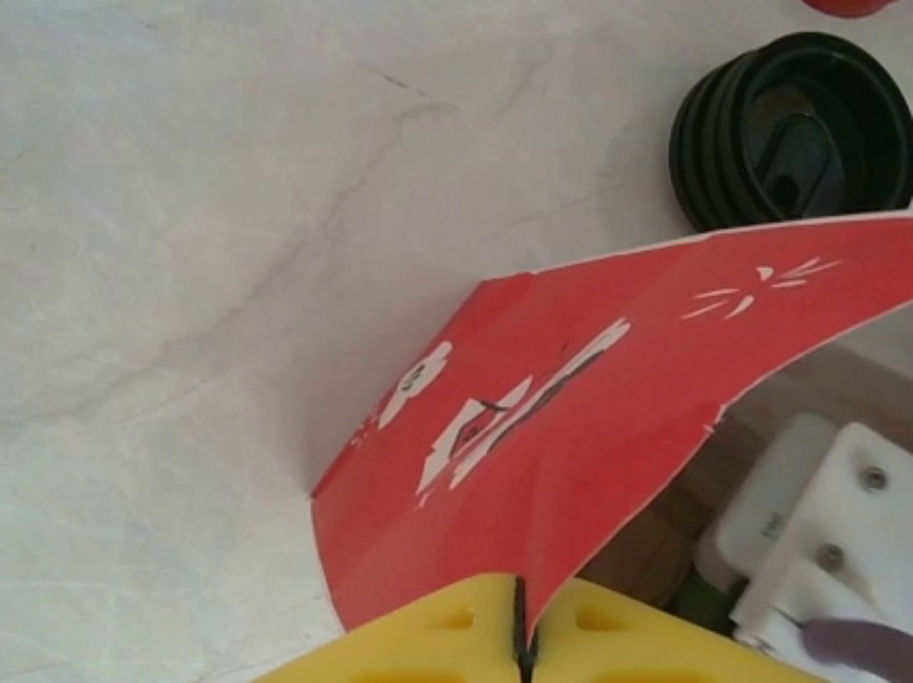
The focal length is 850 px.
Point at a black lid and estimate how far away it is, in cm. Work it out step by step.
Pixel: (796, 131)
Endpoints: (671, 141), (910, 114)
Apparent size = sqrt((910 - 671)**2 + (141 - 114)**2) = 241 px
Real size ~ 9.7 cm
Distance from the camera = focal length * real size / apparent size = 850 * 9.7 / 241 = 34.2 cm
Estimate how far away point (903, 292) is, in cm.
9.2
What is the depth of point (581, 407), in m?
0.12
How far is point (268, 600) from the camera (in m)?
0.31
